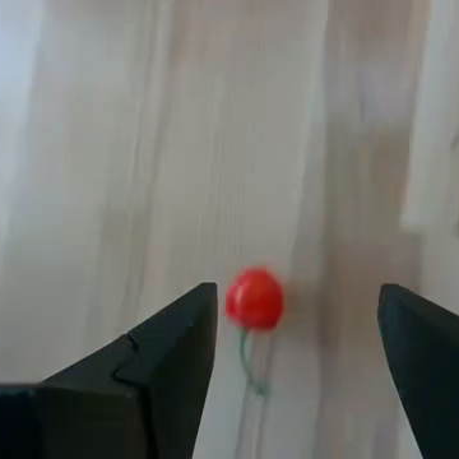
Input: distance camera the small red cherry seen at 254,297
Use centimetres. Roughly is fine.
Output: approximately 16 centimetres
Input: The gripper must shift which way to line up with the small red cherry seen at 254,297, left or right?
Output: left
